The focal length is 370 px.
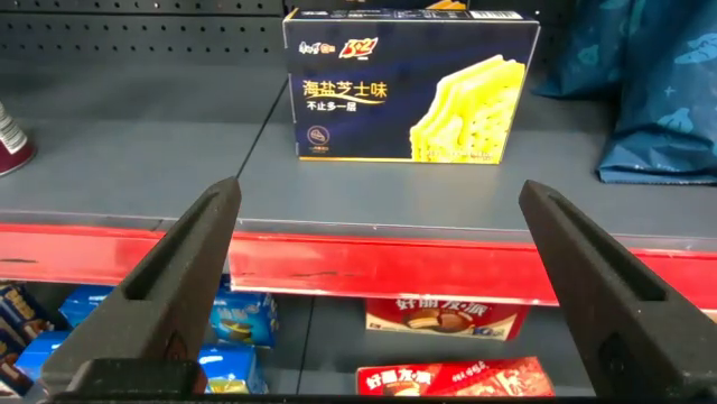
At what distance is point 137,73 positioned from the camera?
43.7cm

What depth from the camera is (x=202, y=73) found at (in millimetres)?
433

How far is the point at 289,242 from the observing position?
0.756 feet

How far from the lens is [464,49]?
9.04 inches

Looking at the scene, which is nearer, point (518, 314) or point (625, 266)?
point (625, 266)

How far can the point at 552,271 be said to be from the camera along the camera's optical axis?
0.10 meters

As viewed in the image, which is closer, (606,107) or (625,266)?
(625,266)

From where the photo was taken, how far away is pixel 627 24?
0.30 meters

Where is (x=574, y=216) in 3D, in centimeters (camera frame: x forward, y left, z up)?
(10.3, -6.1, -0.4)

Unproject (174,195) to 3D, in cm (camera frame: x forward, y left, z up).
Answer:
(26.2, 13.1, 0.4)

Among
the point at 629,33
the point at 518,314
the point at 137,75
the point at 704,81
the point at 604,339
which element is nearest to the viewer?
the point at 604,339

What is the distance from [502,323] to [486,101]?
1.348 ft

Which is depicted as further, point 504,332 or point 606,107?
point 504,332

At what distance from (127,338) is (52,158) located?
1.057ft

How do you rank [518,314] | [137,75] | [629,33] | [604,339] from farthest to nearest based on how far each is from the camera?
[518,314] → [137,75] → [629,33] → [604,339]

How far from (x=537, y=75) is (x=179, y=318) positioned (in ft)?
1.46

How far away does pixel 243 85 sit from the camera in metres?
0.40

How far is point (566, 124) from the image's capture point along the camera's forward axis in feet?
1.08

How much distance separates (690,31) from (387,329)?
1.645 ft

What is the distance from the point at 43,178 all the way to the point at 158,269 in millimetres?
279

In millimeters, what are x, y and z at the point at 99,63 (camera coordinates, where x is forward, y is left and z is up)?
(464, 330, 176)

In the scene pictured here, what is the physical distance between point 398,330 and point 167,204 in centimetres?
43.7

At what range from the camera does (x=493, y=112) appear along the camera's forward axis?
0.25 metres
